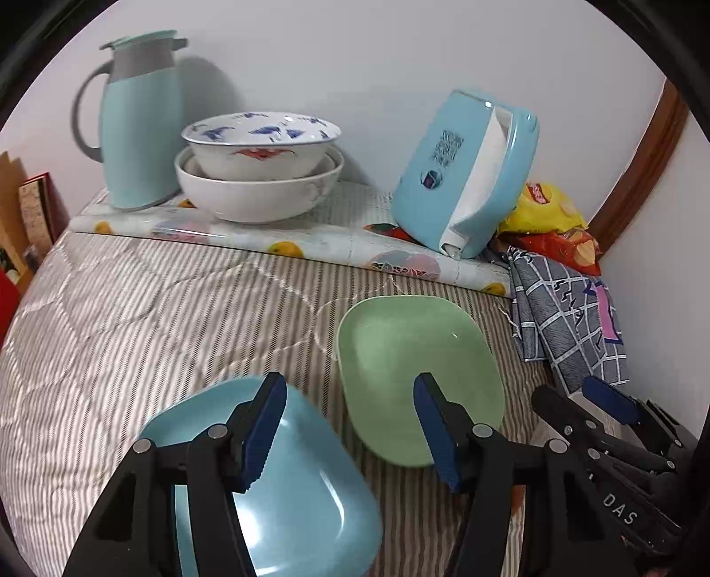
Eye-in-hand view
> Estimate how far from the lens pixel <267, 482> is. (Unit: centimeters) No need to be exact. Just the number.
14
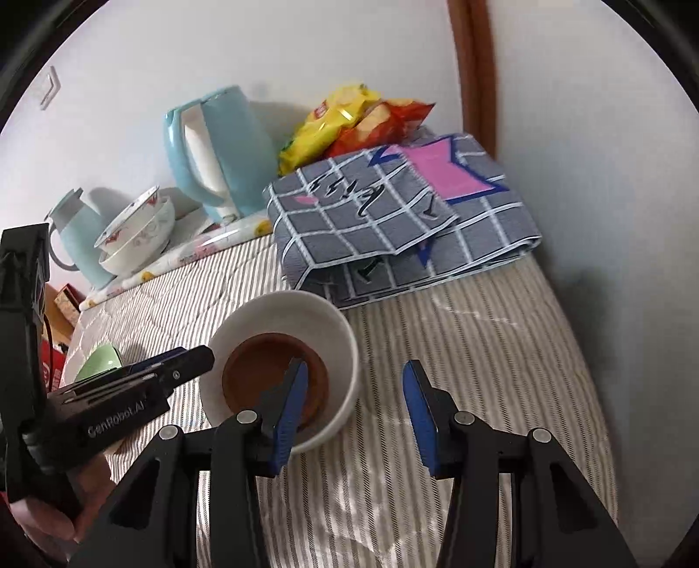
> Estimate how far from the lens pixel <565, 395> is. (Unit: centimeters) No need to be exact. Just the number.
16
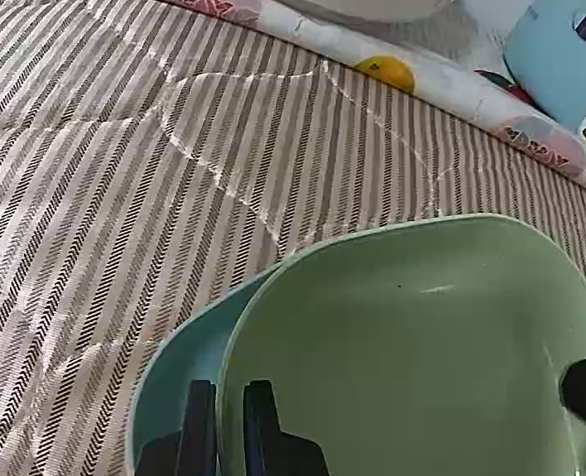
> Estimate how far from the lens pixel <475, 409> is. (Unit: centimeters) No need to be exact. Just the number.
16
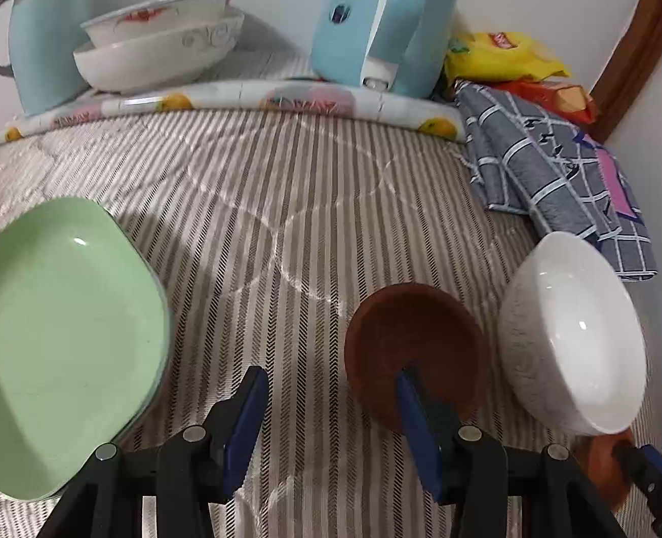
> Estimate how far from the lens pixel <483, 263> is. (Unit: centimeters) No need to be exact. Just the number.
20
